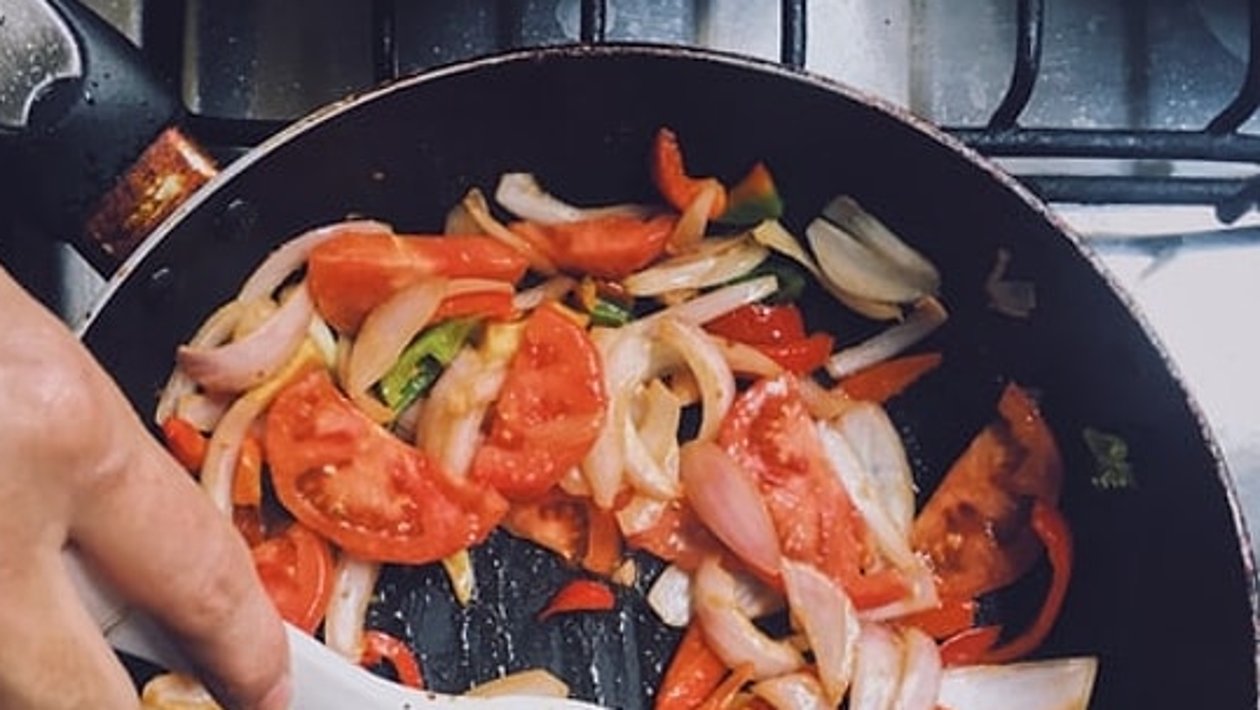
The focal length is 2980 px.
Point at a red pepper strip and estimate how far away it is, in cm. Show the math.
Location: (1057, 582)
Edges: (1022, 657), (1059, 509)
Size in the image = √((1059 - 1022)² + (657 - 509)²) = 153 px
True size ≈ 3.6 cm
Distance from the camera = focal length × true size / size in the image = 2980 × 3.6 / 153 = 70.1 cm
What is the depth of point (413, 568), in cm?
70.4
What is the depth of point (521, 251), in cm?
68.7
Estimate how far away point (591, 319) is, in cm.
69.9
